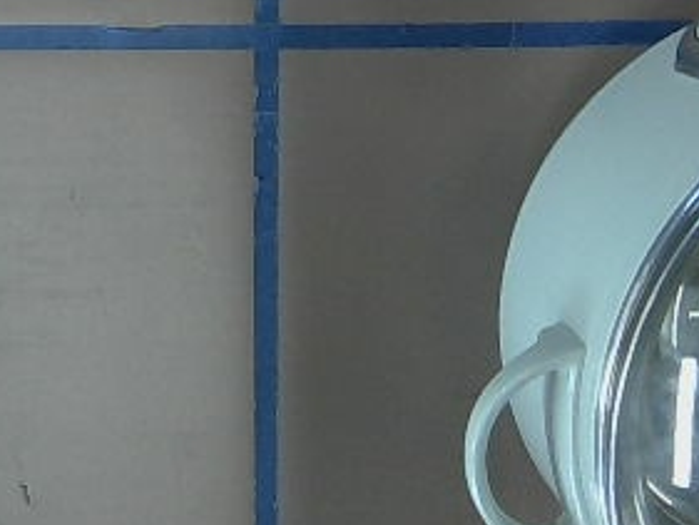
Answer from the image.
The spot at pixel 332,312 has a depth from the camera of 484 mm.
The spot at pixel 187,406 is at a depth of 490 mm.
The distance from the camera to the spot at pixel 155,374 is 485 mm.
